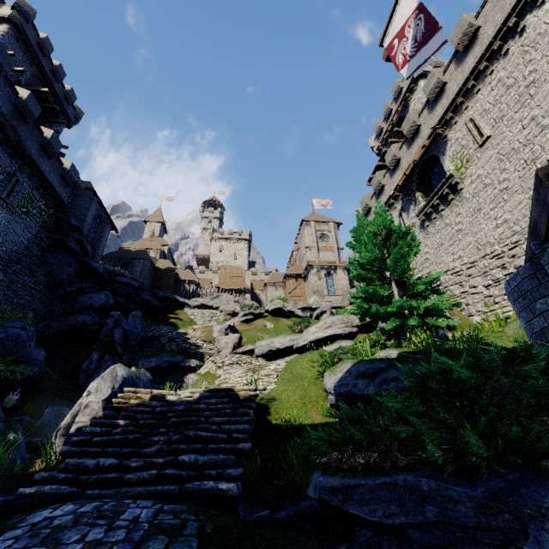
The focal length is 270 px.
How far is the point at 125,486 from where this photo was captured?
4875mm

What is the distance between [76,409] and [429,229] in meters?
22.8

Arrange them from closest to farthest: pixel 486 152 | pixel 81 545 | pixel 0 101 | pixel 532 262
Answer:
pixel 81 545 → pixel 532 262 → pixel 486 152 → pixel 0 101

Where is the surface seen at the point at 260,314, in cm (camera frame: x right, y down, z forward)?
(-149, 419, 2884)

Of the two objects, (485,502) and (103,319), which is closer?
(485,502)

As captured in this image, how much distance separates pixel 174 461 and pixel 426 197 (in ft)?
77.8

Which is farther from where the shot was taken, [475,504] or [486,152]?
[486,152]

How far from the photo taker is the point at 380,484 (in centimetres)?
293

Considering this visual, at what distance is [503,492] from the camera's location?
238 cm

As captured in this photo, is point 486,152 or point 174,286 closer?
point 486,152

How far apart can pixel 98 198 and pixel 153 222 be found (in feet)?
92.4

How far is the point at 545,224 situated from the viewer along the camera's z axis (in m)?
3.35

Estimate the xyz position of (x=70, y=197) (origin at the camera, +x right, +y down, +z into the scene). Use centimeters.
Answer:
(-1911, -720, 2575)

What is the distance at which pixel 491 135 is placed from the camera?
15.8 metres

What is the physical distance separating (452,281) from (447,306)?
9052mm

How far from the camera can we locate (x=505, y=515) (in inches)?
90.2

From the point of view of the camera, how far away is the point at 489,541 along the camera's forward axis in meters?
2.28

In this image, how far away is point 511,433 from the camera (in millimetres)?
2471

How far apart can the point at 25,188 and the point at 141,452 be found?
80.1ft

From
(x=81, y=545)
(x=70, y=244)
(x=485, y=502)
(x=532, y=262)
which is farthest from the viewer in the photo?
(x=70, y=244)

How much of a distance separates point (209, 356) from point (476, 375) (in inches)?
652

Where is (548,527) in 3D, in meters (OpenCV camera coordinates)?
(2.12, 1.96, 2.12)

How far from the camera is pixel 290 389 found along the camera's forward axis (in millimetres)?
9805
